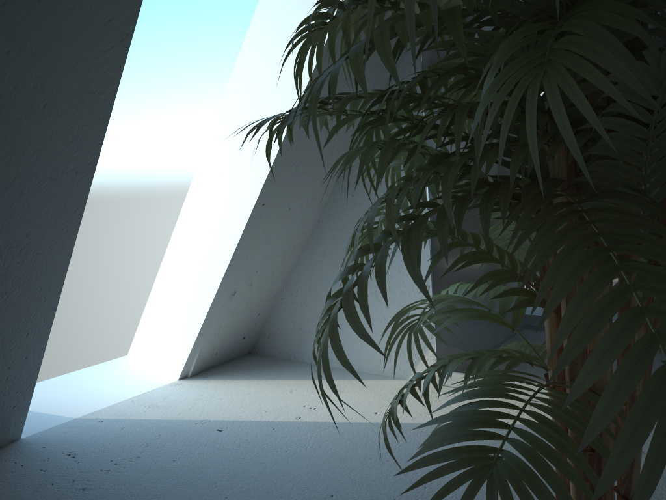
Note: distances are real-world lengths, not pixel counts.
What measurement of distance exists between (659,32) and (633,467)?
0.49 m

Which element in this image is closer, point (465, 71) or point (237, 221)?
point (465, 71)

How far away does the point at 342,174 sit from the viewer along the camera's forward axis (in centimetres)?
238

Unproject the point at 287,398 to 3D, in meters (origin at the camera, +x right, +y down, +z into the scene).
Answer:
(-0.17, 0.56, 2.19)

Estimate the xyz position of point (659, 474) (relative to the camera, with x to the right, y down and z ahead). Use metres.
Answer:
(0.21, 0.15, 0.38)

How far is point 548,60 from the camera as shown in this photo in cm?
49

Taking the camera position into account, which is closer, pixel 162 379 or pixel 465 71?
pixel 465 71

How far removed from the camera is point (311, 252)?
253 centimetres

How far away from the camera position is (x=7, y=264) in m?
1.48

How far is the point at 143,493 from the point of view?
155 centimetres

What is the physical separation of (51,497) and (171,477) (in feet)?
1.03

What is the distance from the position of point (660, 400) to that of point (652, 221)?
210 millimetres

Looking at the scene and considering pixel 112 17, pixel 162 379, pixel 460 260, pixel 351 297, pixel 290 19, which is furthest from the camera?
pixel 162 379

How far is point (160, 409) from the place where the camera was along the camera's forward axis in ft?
7.09

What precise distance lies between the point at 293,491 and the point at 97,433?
84 centimetres

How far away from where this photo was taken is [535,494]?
0.52 m

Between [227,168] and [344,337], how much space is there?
87 centimetres

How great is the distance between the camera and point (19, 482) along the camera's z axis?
1.66 meters

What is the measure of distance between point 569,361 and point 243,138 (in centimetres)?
178

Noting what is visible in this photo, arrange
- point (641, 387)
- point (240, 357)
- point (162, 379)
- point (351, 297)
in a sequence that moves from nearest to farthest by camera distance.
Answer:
point (351, 297), point (641, 387), point (162, 379), point (240, 357)

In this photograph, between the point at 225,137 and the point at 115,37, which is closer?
the point at 115,37

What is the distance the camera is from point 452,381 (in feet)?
7.15

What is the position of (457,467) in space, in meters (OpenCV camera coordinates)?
(0.12, 0.21, 0.56)
